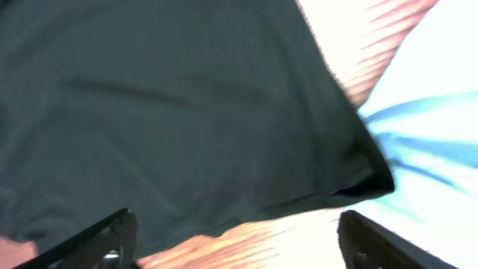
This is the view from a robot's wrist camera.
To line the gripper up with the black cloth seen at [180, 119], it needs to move 6.3 cm to the left.
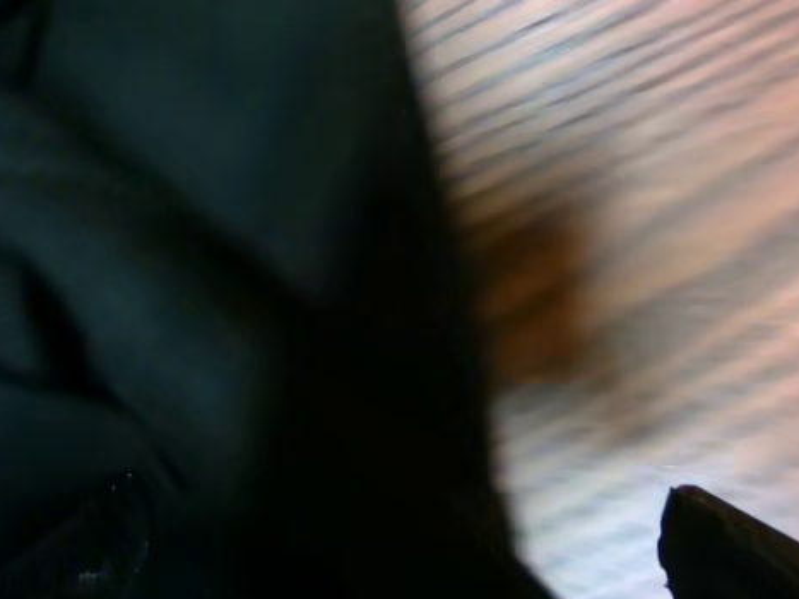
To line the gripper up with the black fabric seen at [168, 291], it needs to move 5.0 cm to the left.
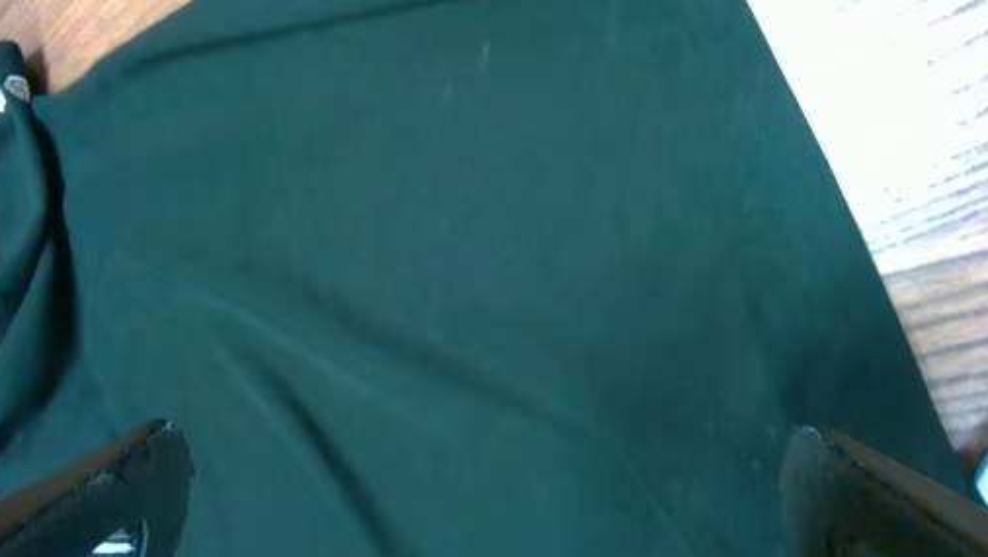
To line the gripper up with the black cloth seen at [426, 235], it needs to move 2.8 cm to the left.
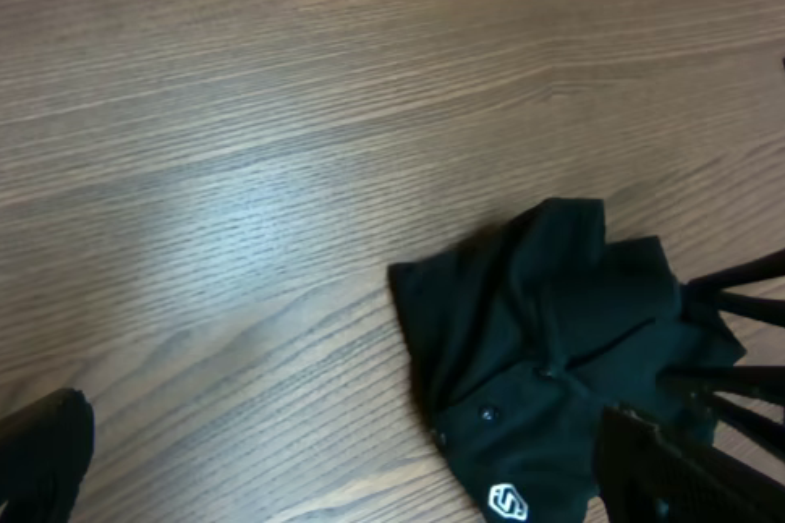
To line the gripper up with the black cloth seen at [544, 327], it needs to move 11.1 cm to the right.
